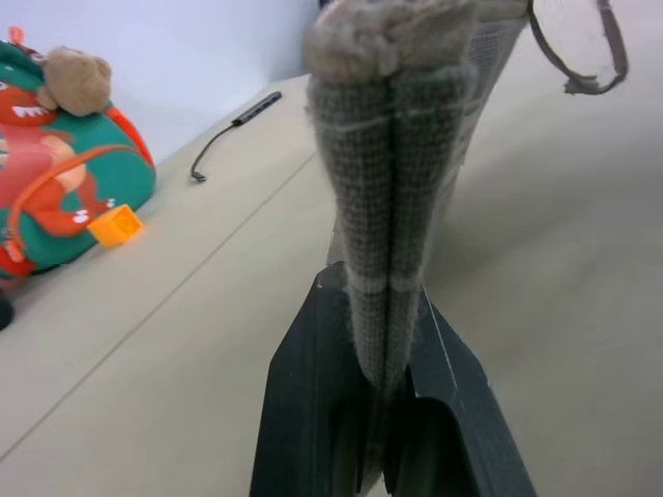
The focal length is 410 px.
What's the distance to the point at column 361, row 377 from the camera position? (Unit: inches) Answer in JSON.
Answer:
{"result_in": 2.4}
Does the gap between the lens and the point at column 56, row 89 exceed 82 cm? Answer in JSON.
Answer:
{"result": false}
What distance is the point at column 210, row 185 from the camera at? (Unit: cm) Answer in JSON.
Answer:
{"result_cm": 46.0}
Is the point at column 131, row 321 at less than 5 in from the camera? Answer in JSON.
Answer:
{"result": false}
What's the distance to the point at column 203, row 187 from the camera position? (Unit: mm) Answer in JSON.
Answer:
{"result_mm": 464}
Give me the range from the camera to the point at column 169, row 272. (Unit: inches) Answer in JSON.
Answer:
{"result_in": 12.7}
